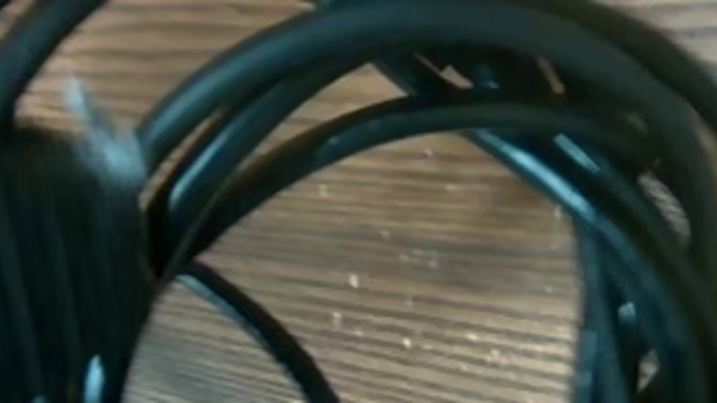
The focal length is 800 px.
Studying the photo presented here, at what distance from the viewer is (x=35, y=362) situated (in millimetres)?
67

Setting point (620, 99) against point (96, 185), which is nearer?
point (96, 185)

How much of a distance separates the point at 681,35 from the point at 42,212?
0.119m

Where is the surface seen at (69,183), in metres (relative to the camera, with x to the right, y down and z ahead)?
(-0.023, -0.001, 0.066)

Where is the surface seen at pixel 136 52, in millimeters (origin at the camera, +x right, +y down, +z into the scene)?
(-60, -40, 227)

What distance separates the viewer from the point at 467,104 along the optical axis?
0.338 ft

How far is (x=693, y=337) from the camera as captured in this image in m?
0.107

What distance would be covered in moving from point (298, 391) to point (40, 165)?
14.5cm

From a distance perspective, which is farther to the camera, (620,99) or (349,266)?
(349,266)

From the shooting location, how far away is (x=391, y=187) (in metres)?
0.182

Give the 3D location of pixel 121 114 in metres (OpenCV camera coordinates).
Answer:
(-0.066, -0.024, 0.232)

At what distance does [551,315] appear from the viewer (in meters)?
0.161

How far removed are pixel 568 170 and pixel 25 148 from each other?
0.226 ft

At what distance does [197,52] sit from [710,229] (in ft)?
0.472

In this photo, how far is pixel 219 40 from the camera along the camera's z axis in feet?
0.686

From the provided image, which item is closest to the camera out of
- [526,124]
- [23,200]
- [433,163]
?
[23,200]

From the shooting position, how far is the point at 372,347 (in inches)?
7.36

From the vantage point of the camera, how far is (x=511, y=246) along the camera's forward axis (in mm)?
165

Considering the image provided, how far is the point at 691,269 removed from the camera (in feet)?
0.352

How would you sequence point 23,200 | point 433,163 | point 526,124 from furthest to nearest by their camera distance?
point 433,163 → point 526,124 → point 23,200

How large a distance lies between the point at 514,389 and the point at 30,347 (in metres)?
0.120
